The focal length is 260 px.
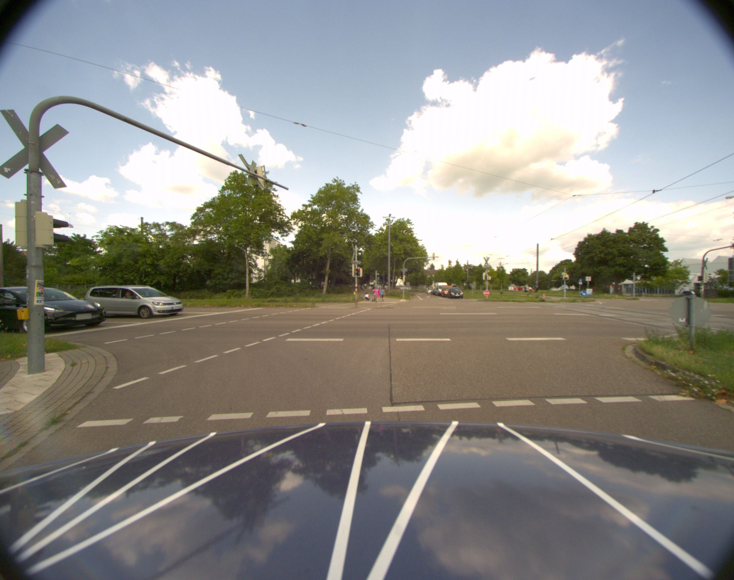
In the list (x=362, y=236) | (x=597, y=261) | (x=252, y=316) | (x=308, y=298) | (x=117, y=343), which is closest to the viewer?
(x=117, y=343)

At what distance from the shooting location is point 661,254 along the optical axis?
1718 inches

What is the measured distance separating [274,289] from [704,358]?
33.6m

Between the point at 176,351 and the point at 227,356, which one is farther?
the point at 176,351

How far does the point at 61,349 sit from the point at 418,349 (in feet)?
30.4

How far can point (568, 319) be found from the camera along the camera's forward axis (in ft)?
39.9

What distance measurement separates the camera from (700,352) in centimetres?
517

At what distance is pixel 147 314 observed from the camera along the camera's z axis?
12408 millimetres

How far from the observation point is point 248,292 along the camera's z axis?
29657 millimetres

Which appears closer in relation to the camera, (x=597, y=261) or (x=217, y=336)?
(x=217, y=336)

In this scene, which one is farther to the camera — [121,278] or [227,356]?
[121,278]

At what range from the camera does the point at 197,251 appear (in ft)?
99.8

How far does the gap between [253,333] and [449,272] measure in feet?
167

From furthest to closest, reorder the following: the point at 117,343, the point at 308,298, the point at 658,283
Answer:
the point at 658,283
the point at 308,298
the point at 117,343

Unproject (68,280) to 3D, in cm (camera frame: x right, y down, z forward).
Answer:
(-5357, -218, 4608)

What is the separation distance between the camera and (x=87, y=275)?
48278 millimetres

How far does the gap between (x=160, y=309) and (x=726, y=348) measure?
1921cm

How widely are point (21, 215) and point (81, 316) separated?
6784 millimetres

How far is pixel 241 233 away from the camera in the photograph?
27.0 meters

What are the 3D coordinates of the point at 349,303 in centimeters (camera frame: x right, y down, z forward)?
(-192, 104, 2611)

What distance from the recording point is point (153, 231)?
33.1 m

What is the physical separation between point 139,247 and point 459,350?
36.6 m

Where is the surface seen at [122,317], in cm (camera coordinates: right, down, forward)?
(-1200, 119, 1256)
